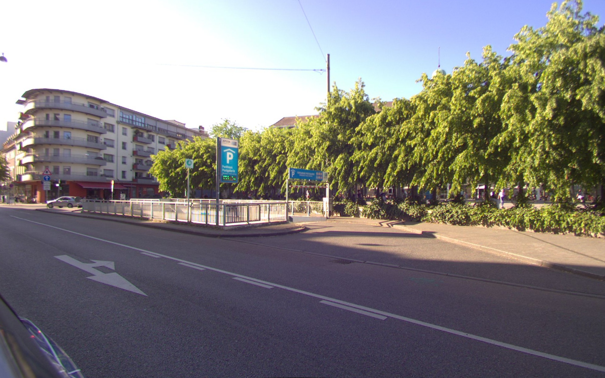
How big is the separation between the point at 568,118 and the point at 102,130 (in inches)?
2508

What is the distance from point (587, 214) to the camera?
1073 centimetres

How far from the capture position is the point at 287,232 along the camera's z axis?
12.7 meters

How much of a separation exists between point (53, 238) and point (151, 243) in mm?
4073

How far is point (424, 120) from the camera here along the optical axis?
15187 mm

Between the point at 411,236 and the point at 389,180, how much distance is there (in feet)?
19.9

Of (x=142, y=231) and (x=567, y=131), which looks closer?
(x=567, y=131)

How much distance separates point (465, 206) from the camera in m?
14.2

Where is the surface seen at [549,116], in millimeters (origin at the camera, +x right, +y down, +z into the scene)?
(7895, -2194, 9880)

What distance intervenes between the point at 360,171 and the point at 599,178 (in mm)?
10443

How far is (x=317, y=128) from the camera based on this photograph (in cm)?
2262

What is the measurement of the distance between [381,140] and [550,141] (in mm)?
7705

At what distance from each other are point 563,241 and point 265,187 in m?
21.3

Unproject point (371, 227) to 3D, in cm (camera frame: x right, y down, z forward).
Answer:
(359, 187, 1526)

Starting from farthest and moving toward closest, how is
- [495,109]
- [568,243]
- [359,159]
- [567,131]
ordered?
[359,159] > [495,109] > [567,131] > [568,243]

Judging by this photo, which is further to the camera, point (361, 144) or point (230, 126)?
point (230, 126)

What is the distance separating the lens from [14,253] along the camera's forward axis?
811 cm

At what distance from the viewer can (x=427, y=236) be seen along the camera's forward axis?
1166 centimetres

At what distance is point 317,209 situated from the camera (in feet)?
75.8

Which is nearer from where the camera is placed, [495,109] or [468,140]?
[495,109]

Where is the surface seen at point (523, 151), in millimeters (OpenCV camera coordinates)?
(8016, -1253, 11177)

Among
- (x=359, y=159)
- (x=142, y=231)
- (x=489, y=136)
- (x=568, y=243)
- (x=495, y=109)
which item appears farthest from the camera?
(x=359, y=159)

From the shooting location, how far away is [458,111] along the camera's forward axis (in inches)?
535
